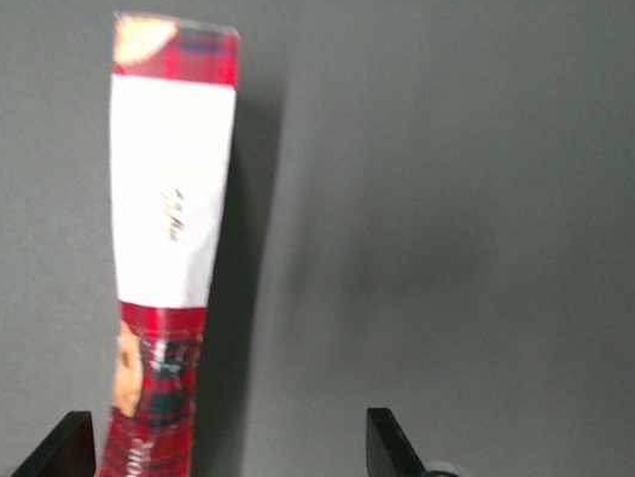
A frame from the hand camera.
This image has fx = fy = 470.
Q1. Left or right: which way must the jaws travel to line up with the white label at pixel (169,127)?
A1. Left.

Q2. Measured only along the gripper's pointing direction, how far away from the fingertips is the white label? Report lengths in centimetres.
A2. Roughly 0.6 cm.

Q3. How much up or down, in end-effector terms, separates the jaws' aim from the white label? Report lengths in centimetres.
A3. Up 9.7 cm.

